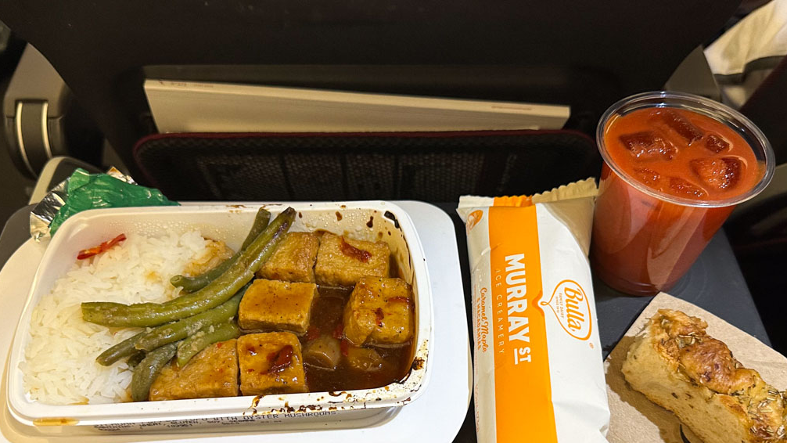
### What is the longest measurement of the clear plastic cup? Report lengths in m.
About 0.093 metres.

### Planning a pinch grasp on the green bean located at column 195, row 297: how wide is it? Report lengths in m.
About 0.008 metres.

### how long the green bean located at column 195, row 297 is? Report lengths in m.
About 0.104 metres.

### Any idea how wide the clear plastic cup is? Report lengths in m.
About 0.064 metres.

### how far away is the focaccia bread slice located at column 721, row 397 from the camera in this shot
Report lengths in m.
About 0.263 metres.

